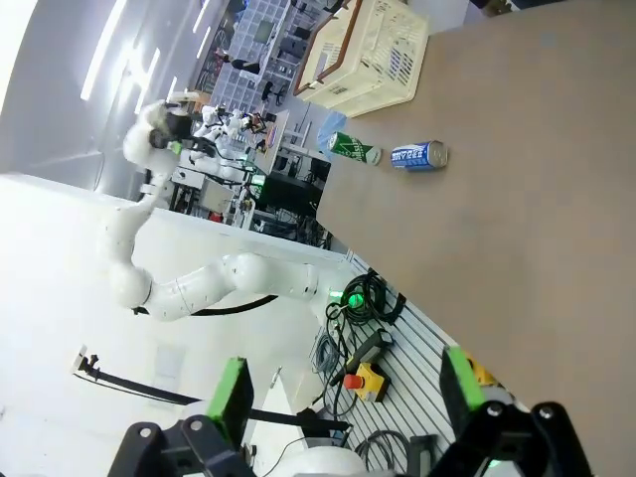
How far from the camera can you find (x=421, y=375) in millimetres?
728

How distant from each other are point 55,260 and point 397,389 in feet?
4.253

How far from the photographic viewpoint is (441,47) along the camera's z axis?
74.3 centimetres

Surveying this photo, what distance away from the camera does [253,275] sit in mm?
994

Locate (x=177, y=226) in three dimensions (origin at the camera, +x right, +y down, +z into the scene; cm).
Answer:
(-47.4, -8.4, 125.7)

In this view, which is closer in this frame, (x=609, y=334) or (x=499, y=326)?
(x=609, y=334)

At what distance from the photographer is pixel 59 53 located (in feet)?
6.592

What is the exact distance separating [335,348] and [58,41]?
9.409 ft

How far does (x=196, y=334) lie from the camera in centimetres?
136.1

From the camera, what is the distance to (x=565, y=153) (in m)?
0.392

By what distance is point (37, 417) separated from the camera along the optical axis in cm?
127.8

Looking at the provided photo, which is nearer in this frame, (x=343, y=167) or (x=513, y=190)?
(x=513, y=190)

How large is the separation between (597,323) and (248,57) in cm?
499.1

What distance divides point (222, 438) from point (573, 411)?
41.9cm

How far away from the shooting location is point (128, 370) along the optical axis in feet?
4.368

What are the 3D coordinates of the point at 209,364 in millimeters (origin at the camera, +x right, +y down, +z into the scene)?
(-405, 473, 1400)

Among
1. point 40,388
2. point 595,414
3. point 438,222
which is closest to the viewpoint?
point 595,414

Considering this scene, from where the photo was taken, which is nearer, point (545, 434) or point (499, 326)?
point (545, 434)

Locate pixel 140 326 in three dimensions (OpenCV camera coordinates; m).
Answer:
(-0.661, 0.306, 1.307)

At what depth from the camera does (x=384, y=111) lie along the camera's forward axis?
102.9cm

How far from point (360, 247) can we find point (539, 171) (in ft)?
1.990

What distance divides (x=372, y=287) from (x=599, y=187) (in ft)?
2.157

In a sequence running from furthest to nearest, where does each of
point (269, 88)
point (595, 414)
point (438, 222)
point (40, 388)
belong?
point (269, 88), point (40, 388), point (438, 222), point (595, 414)
